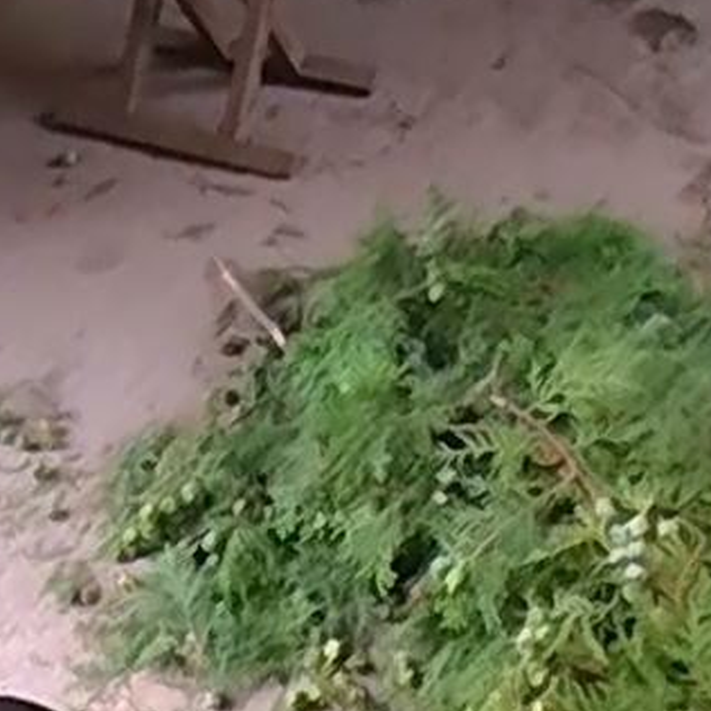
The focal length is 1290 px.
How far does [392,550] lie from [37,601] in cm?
30.2

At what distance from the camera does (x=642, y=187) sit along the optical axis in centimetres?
133.1

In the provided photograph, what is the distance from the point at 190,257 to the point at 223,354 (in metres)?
0.136

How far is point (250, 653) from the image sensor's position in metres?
0.940

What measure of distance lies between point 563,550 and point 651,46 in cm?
92.3

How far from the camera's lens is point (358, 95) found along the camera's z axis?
4.970 ft

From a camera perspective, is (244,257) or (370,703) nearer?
(370,703)

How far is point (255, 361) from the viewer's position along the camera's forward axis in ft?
3.825

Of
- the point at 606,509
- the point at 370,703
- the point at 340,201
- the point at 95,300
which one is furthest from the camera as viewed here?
the point at 340,201

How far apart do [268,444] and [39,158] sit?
1.941 feet

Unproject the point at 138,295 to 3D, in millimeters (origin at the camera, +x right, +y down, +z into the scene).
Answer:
(-212, -58, 1259)

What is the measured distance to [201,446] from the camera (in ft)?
3.430

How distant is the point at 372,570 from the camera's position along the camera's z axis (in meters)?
0.920

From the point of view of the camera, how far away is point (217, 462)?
3.380 ft

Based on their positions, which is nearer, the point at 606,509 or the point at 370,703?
the point at 606,509

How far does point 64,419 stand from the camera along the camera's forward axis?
1.149 meters

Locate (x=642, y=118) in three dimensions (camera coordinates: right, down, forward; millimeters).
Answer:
(316, -262, 1431)

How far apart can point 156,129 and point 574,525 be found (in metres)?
0.825

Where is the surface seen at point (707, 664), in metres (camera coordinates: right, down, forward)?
(0.209, 0.184, 0.769)

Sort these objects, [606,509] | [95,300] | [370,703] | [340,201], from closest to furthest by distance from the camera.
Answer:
1. [606,509]
2. [370,703]
3. [95,300]
4. [340,201]

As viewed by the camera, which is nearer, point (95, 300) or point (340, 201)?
point (95, 300)

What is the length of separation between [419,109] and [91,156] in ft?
1.227

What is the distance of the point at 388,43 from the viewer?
5.231 ft
